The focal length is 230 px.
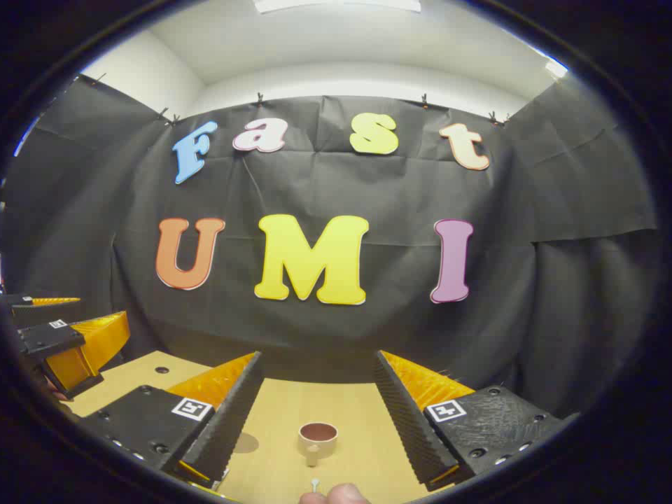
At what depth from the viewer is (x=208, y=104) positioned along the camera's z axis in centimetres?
88.5

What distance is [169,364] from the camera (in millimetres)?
545

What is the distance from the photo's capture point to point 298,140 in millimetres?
814

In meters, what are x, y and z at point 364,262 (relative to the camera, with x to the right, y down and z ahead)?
(0.089, 0.038, 0.697)

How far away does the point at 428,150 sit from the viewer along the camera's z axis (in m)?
0.814

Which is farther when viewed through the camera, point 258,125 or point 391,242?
point 258,125

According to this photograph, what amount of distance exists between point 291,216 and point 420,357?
71.3 centimetres

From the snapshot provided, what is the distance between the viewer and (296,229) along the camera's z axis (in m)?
0.721

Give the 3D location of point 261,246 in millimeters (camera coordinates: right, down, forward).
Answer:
(-245, -23, 709)

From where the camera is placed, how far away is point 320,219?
732 millimetres

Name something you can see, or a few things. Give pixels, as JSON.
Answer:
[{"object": "toothbrush", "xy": [315, 483]}, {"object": "coaster", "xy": [246, 442]}, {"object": "small beige cup", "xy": [318, 437]}]

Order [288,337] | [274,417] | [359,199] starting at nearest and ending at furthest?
1. [274,417]
2. [288,337]
3. [359,199]

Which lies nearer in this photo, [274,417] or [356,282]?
[274,417]

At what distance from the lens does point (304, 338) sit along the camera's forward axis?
2.138 ft

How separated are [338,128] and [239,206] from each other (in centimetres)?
55.8

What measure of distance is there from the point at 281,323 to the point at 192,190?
2.214ft

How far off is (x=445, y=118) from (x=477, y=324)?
3.649 feet

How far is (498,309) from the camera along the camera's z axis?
0.656 m
